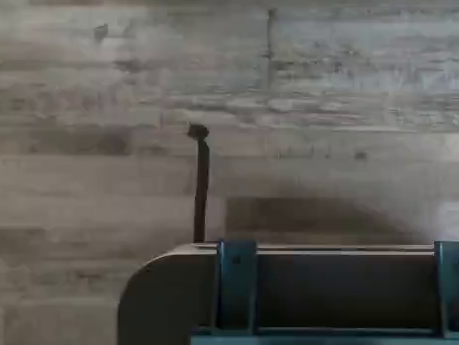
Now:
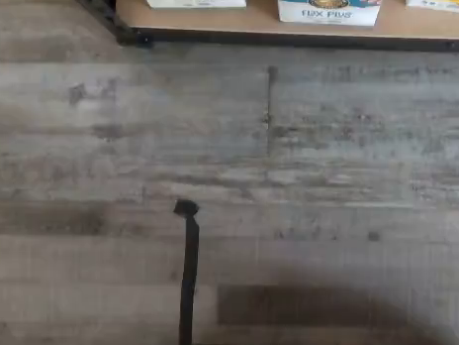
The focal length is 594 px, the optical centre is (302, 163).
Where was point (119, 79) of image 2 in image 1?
[137, 20]
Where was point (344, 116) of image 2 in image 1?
[335, 52]
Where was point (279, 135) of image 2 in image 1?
[278, 68]
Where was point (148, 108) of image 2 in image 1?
[164, 45]
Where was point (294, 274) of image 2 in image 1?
[291, 188]
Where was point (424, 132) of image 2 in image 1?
[405, 65]
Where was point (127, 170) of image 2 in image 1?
[146, 99]
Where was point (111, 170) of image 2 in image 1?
[132, 99]
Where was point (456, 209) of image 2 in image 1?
[432, 132]
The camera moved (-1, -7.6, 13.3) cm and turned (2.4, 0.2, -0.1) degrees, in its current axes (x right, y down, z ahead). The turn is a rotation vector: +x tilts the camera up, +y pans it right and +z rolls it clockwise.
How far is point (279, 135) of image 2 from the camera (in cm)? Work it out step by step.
Match in image 1: (278, 68)
Lens distortion: small
Without the rotation = (278, 68) rotated by (-2.4, -0.2, 0.1) degrees = (276, 93)
Shift in y = 93 - 135 = -42 px
Pixels from centre = 93 - 163 = -70 px
Depth = (focal length * move down - pixels from centre * move ahead) / shift = (594 * (-7.6) - (-70) * 13.3) / (-42) = (-4514.4 - (-931)) / (-42) = -3583.4 / (-42) = 85.3 cm
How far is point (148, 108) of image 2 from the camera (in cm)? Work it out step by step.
Match in image 1: (164, 45)
Lens distortion: small
Without the rotation = (164, 45) rotated by (-2.4, -0.2, 0.1) degrees = (163, 70)
Shift in y = 70 - 108 = -38 px
Pixels from centre = 70 - 163 = -93 px
Depth = (focal length * move down - pixels from centre * move ahead) / shift = (594 * (-7.6) - (-93) * 13.3) / (-38) = (-4514.4 - (-1236.9)) / (-38) = -3277.5 / (-38) = 86.2 cm
